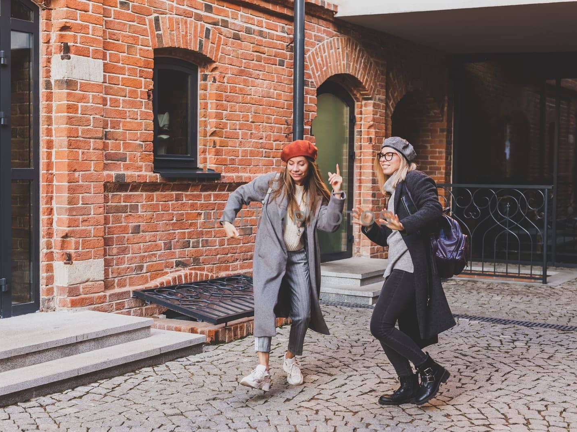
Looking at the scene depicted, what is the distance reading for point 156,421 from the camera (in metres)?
4.15

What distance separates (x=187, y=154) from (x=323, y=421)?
3864 mm

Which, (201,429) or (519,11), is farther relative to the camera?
(519,11)

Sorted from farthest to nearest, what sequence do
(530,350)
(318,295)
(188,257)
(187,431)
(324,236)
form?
(324,236) > (188,257) > (530,350) > (318,295) > (187,431)

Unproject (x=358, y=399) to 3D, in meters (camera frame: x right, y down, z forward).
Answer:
(0.44, 1.16, 4.60)

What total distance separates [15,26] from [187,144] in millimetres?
2115

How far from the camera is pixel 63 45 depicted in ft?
19.4

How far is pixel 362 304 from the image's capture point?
314 inches

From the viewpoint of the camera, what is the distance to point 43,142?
5.96 meters

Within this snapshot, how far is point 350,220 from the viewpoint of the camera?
9.98 metres

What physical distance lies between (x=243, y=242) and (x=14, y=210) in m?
2.73

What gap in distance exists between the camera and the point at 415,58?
35.7 feet

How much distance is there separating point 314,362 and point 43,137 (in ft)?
9.28

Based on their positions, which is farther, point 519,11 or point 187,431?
point 519,11

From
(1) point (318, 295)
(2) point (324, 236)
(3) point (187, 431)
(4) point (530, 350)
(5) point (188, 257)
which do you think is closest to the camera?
(3) point (187, 431)

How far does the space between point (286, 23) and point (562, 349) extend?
15.5 feet

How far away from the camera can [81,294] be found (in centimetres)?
605

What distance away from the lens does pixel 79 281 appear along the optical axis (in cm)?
603

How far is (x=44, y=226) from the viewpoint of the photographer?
596 cm

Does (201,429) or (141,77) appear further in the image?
(141,77)

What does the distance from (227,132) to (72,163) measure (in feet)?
6.64

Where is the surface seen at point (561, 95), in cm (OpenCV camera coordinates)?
(427, -188, 1139)

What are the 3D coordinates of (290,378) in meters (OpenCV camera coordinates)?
(0.02, 1.08, 4.87)
